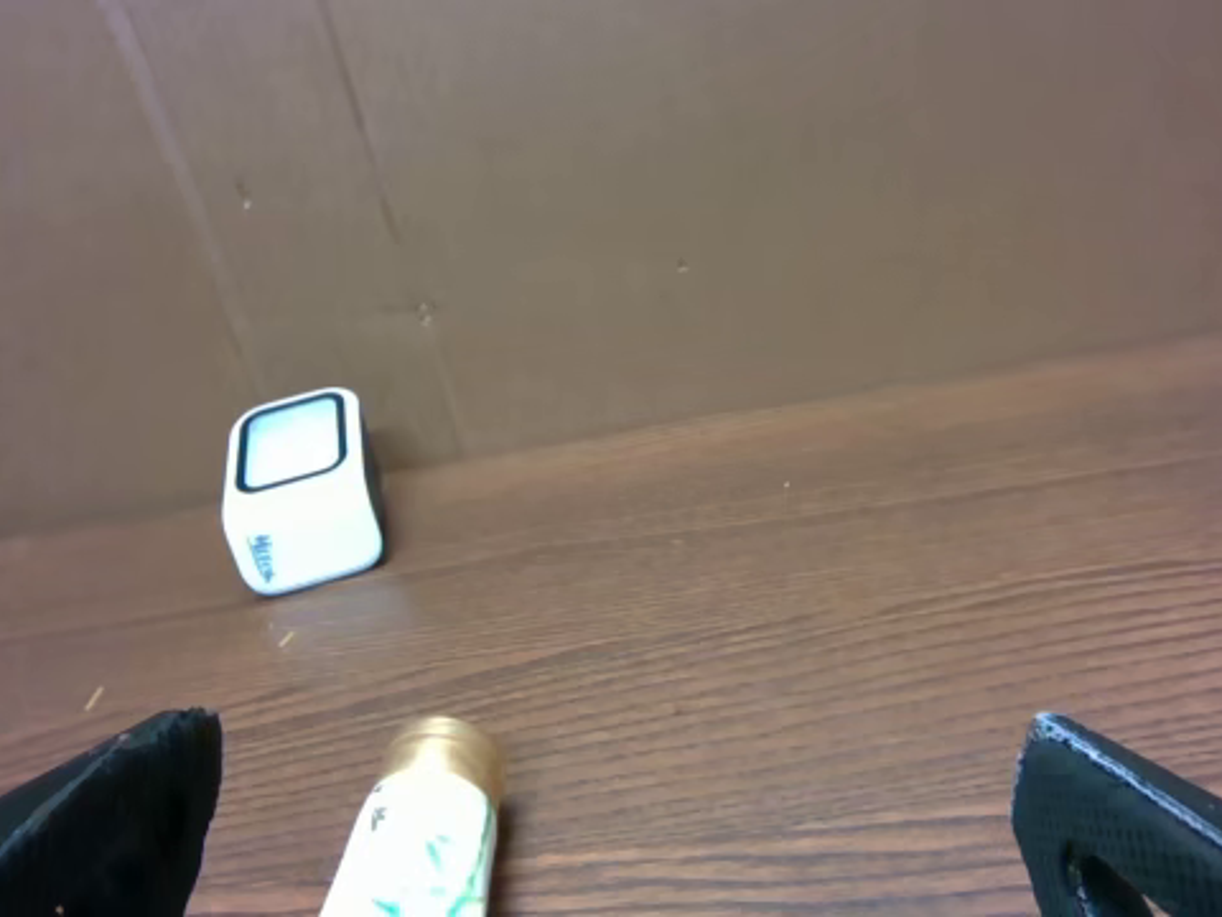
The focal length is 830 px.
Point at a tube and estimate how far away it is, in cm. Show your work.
Pixel: (418, 862)
Edge pixels: (359, 812), (495, 833)
Apparent size = √((495 - 359)² + (833 - 812)²) = 138 px
Physical size ≈ 4.8 cm
Distance = focal length · physical size / apparent size = 830 · 4.8 / 138 = 28.9 cm
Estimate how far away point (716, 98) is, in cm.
55.2
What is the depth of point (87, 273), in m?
0.622
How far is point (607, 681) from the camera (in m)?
0.392
